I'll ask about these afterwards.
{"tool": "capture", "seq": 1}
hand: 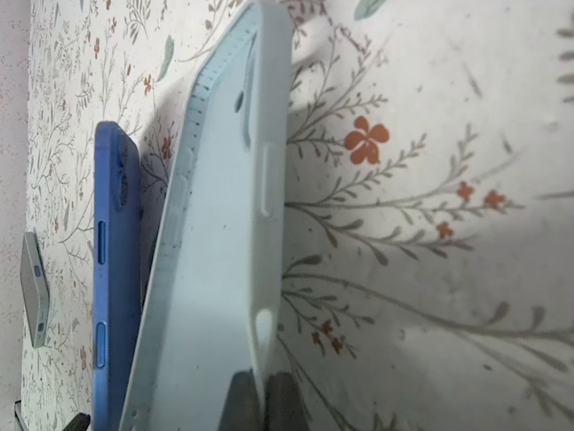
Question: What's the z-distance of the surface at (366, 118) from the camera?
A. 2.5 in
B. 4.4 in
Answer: B

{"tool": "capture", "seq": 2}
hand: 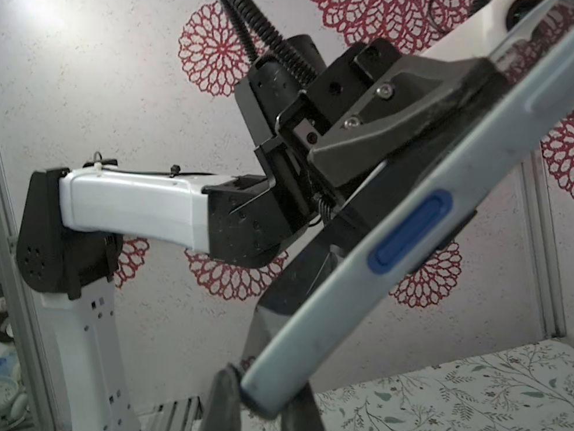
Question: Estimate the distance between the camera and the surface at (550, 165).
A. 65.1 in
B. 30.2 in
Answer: B

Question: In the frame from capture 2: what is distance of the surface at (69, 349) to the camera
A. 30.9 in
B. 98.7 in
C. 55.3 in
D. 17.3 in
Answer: D

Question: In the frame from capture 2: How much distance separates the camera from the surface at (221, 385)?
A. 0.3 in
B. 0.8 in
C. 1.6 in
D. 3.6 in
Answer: D

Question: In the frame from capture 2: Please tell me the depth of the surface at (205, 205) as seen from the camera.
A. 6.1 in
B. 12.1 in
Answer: B

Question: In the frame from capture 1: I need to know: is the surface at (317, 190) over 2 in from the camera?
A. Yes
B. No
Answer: A

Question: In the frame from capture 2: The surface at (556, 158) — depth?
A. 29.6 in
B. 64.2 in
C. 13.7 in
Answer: A

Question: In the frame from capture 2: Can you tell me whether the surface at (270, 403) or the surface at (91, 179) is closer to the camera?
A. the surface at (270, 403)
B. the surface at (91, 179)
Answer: A

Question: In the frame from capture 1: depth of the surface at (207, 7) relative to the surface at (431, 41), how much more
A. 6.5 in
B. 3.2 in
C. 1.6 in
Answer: B

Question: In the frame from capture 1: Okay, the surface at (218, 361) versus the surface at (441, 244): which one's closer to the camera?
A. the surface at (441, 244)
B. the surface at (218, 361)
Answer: A

